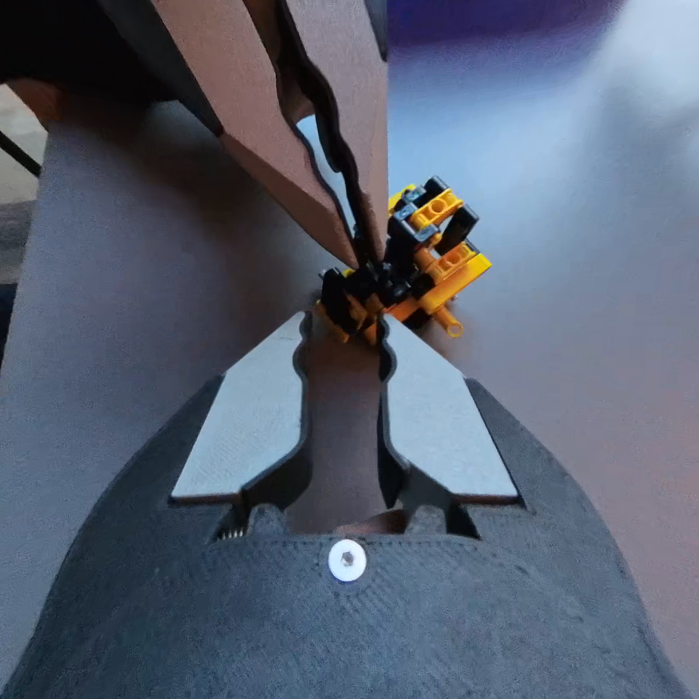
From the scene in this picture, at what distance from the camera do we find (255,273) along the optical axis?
18.1cm

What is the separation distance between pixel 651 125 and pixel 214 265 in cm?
30.3

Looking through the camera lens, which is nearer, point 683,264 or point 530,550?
point 530,550

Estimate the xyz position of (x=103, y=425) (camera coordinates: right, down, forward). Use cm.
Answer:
(-12.3, 3.8, 15.5)

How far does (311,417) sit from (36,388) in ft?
0.47

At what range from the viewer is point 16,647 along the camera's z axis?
12.9 centimetres

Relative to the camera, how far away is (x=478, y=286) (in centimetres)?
17.8

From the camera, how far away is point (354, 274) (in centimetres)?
13.4

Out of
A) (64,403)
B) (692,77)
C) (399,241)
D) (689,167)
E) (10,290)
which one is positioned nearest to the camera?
(399,241)

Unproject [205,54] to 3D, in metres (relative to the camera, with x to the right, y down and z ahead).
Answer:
(-0.045, -0.092, 0.095)

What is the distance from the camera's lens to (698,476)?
0.488 ft

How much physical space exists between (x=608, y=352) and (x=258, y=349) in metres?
0.18

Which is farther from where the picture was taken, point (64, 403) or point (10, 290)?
point (10, 290)

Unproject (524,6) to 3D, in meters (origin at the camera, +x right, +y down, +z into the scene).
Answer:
(0.141, -0.279, 0.252)

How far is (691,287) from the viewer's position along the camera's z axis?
0.582 ft

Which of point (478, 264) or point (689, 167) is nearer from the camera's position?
point (478, 264)

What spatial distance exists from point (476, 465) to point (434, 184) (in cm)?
10.8

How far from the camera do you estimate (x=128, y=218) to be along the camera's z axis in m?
0.19

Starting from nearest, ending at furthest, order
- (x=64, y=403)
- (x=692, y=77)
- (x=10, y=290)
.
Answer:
(x=64, y=403) < (x=692, y=77) < (x=10, y=290)

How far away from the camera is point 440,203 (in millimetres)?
123

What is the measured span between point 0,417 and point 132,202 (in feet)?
0.45

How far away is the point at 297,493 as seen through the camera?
0.08 meters

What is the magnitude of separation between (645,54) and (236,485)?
38.7cm
